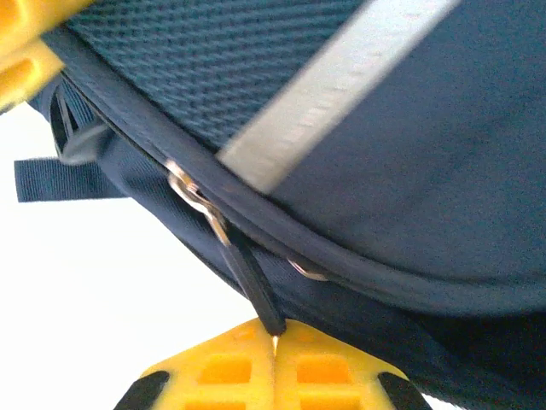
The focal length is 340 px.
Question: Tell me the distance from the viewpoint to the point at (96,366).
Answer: 20cm.

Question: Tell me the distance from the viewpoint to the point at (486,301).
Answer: 8cm.

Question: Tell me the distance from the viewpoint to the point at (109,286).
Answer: 19cm.

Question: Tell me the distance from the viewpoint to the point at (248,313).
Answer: 17cm.

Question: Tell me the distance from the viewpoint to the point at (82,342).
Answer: 20cm.

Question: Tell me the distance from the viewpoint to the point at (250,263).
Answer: 8cm.

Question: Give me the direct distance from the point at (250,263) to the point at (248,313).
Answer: 10cm.

